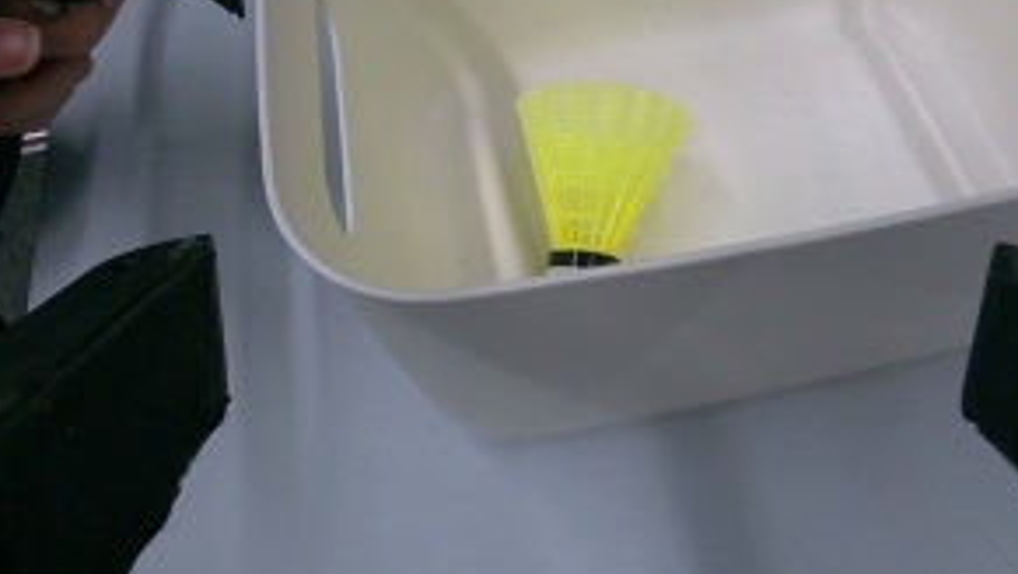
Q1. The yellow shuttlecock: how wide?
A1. 5 centimeters

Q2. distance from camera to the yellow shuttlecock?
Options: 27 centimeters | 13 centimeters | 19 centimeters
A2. 27 centimeters

